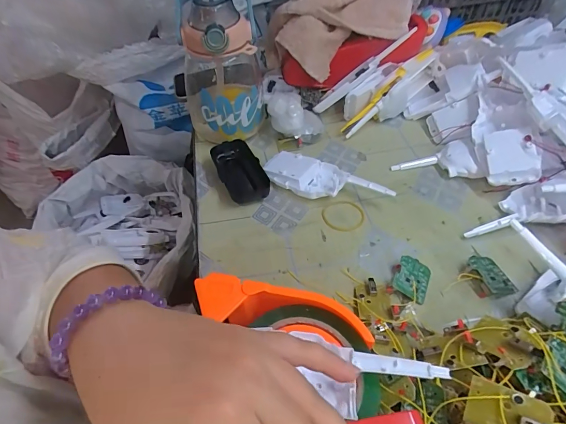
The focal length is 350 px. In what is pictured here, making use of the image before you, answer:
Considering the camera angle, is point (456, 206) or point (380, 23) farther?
point (380, 23)

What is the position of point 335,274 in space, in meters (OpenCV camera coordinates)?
(0.053, 0.065, 0.370)

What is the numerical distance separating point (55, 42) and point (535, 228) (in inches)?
32.41

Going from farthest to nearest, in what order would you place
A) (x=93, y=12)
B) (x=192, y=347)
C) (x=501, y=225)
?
(x=93, y=12)
(x=501, y=225)
(x=192, y=347)

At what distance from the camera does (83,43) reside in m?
0.681

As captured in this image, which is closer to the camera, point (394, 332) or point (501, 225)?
point (394, 332)

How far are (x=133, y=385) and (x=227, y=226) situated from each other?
278 mm

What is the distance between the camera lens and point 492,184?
0.429 meters

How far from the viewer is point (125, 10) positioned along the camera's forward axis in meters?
0.627

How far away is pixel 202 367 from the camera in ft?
0.469

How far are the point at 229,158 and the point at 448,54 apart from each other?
0.365 m

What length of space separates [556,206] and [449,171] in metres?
0.109

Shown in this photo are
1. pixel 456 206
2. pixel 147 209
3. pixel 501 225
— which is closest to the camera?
pixel 501 225

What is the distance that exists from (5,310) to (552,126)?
0.529 m

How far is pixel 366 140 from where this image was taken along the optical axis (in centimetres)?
51.3

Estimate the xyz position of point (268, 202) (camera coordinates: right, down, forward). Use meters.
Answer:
(-0.019, -0.012, 0.441)

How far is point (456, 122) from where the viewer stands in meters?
0.485

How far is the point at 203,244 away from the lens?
390 mm

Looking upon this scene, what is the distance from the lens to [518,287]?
360mm

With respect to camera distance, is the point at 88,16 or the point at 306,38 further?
the point at 88,16

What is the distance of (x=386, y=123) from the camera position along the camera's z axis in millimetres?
540

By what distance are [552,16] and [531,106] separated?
10.54 inches

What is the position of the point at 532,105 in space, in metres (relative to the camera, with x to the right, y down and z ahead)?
(0.279, -0.120, 0.423)
